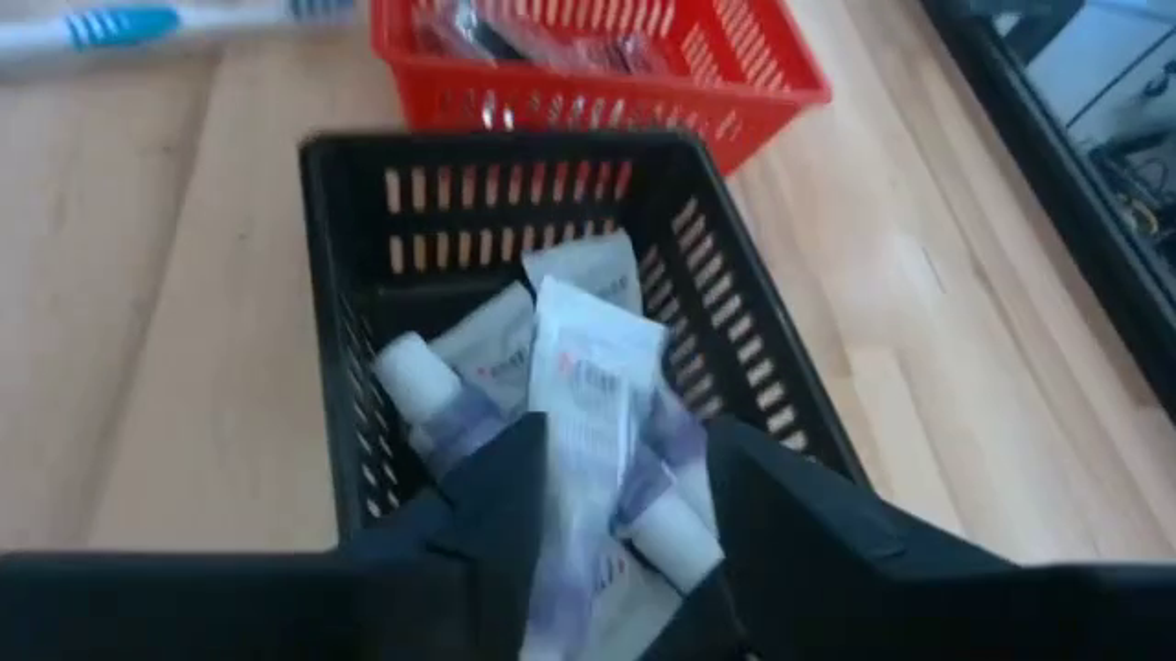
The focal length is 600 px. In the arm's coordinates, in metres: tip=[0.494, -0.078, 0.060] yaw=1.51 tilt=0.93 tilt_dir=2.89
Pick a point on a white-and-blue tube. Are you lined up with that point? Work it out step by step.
White-and-blue tube: pixel (592, 441)
Where the gripper would land if lowered vertically: (584, 499)
Error right in the picture: about 0.001 m
Error up in the picture: about 0.014 m
Picture right, in the arm's axes = (cos(yaw), sin(yaw)) = (cos(1.51), sin(1.51)) = (0.061, 0.998)
Picture up, in the arm's axes = (-sin(yaw), cos(yaw)) = (-0.998, 0.061)
Move = error right * picture right + error up * picture up = 0.001 * (0.061, 0.998) + 0.014 * (-0.998, 0.061) = (-0.014, 0.002) m
Target = tip + move = (0.494, -0.078) + (-0.014, 0.002) = (0.480, -0.076) m
Distance to move = sqrt((-0.014)^2 + 0.002^2) = 0.014 m
Lined up (within 0.02 m)? 0.014 < 0.02, so yes
